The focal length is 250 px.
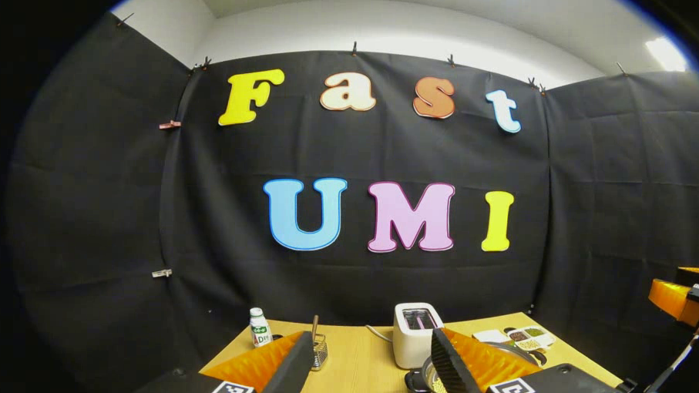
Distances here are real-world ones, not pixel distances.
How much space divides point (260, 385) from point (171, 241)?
3.679 feet

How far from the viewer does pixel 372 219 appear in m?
0.975

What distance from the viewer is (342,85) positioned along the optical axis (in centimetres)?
101.9

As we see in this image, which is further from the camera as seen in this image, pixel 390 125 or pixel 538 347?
pixel 390 125

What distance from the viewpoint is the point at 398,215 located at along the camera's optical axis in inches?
38.24

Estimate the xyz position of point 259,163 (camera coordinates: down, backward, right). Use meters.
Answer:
(-0.161, -0.994, -0.380)

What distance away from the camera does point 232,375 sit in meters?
0.072

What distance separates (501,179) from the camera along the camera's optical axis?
0.979m

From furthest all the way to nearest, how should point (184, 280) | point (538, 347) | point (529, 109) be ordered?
point (529, 109) > point (184, 280) > point (538, 347)

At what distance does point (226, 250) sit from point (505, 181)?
50.07 inches

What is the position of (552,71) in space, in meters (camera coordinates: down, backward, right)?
(-1.097, -1.078, 1.375)

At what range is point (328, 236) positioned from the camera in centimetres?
97.3

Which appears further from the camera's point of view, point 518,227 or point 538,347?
point 518,227

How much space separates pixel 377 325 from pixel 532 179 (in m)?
1.081

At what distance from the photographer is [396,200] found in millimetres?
975

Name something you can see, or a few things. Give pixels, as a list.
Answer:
- pot [435, 378]

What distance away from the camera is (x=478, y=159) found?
3.245ft

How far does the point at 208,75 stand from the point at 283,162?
2.542 feet
